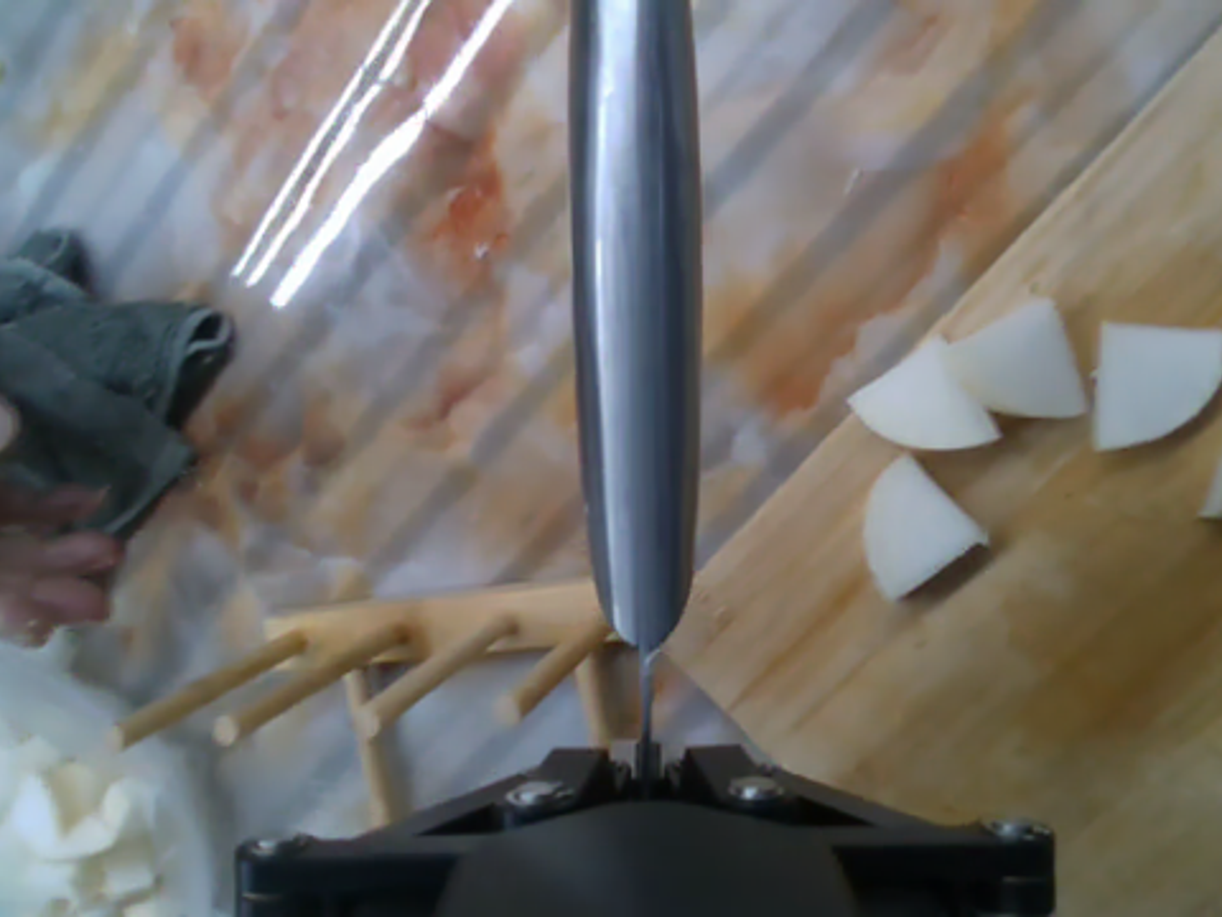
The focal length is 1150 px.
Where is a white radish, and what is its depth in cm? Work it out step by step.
Position in the image: (1164, 365)
Edge pixels: (1159, 437), (1165, 328)
Size in pixels = √((1165 - 1159)² + (437 - 328)²) = 109 px
True size ≈ 3.0 cm
Depth = focal length · true size / size in pixels = 1150 · 3.0 / 109 = 31.7 cm
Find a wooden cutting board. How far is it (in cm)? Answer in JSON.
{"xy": [1136, 696], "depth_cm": 34.3}
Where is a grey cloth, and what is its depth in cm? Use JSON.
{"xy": [103, 370], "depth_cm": 43.5}
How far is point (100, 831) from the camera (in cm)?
43.8
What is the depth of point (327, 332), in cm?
42.9
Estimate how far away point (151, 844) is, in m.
0.447
